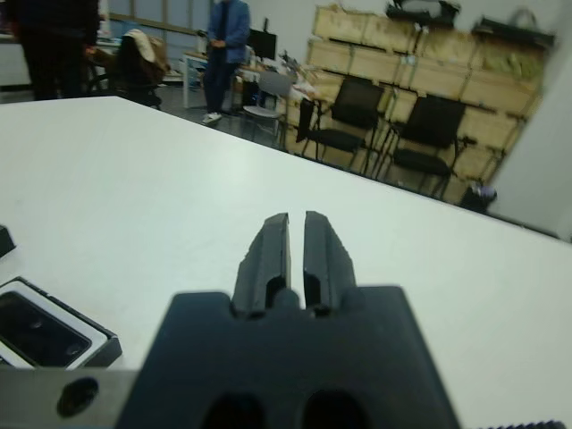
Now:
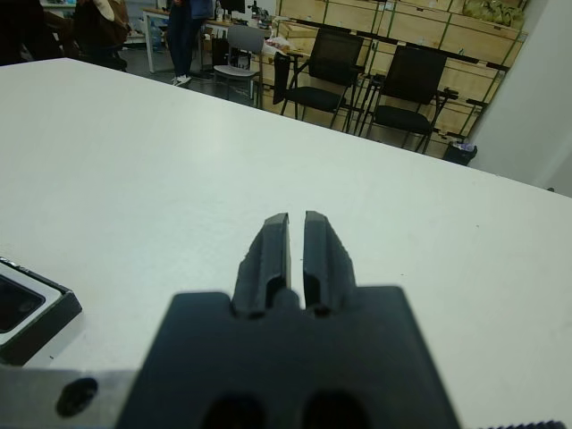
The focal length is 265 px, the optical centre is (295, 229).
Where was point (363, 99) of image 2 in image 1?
[382, 142]
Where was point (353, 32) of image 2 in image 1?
[375, 82]
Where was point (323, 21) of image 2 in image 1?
[348, 71]
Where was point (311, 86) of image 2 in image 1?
[333, 128]
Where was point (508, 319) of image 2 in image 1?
[543, 392]
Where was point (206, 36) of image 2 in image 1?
[238, 78]
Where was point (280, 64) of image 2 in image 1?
[305, 108]
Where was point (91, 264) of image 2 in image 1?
[132, 306]
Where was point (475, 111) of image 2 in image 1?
[494, 156]
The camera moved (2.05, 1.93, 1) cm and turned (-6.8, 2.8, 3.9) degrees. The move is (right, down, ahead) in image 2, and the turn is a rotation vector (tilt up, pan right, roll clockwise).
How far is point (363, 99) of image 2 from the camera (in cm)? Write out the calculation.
Match in image 1: (382, 142)
Lens distortion: small
Without the rotation = (382, 142) rotated by (6.8, -2.8, -3.9) degrees = (364, 102)
Disparity in y = 102 − 99 = 3 px, too small to triangulate
Estimated depth ≈ 242.8 cm
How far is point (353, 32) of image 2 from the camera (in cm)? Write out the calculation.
Match in image 1: (375, 82)
Lens distortion: small
Without the rotation = (375, 82) rotated by (6.8, -2.8, -3.9) degrees = (355, 35)
Disparity in y = 35 − 32 = 3 px, too small to triangulate
Estimated depth ≈ 260.5 cm
